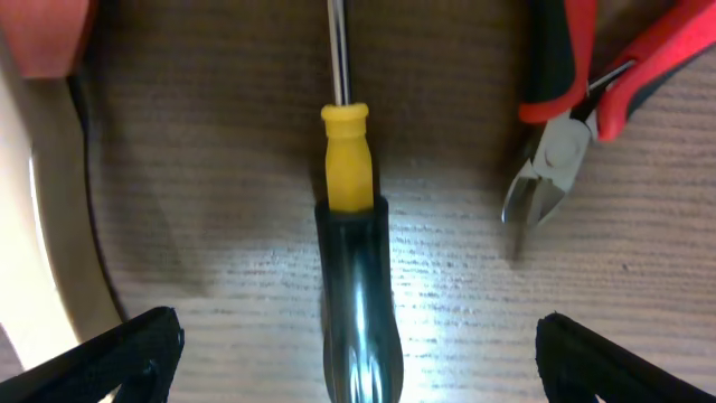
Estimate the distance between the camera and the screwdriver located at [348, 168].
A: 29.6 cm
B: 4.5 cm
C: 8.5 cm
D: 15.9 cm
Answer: C
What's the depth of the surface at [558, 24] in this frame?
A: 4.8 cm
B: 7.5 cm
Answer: B
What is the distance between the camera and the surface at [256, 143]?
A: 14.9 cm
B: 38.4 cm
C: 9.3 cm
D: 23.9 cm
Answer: C
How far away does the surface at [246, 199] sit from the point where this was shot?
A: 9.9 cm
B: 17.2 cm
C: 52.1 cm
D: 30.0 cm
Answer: A
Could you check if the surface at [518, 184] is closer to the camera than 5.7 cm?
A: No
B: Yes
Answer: A
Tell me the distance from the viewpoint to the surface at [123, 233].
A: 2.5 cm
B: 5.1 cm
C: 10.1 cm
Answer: C
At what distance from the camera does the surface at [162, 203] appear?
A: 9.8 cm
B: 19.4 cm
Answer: A
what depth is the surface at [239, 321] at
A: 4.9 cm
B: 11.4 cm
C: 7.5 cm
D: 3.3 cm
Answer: B
